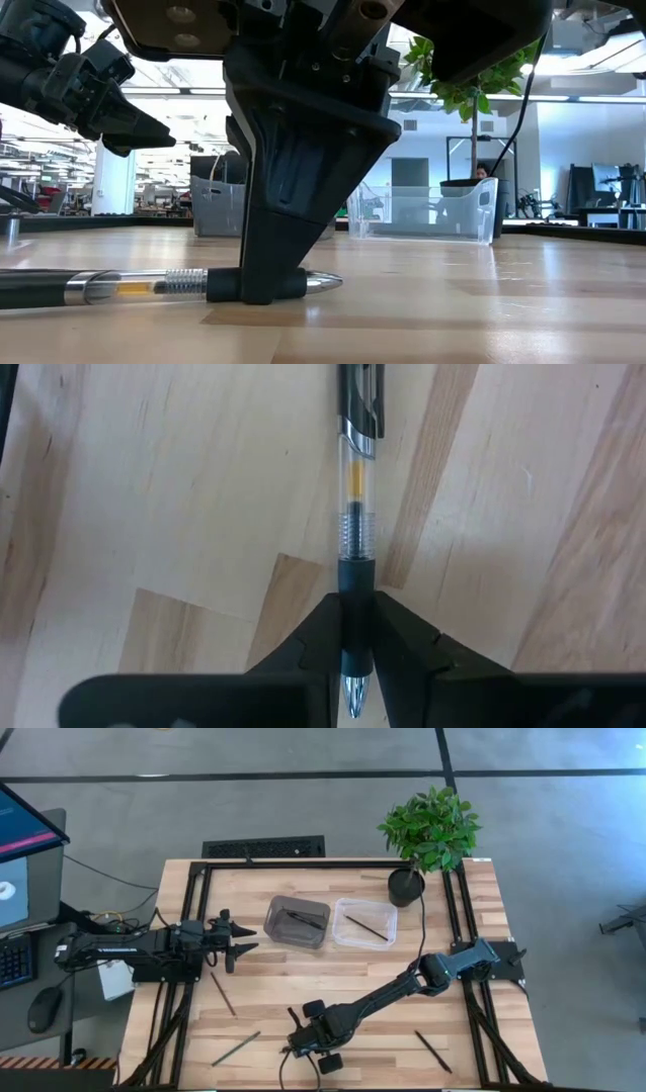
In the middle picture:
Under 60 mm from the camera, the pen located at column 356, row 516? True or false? false
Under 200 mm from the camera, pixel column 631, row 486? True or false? true
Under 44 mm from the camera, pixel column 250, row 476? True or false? false
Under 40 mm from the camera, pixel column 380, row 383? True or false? false
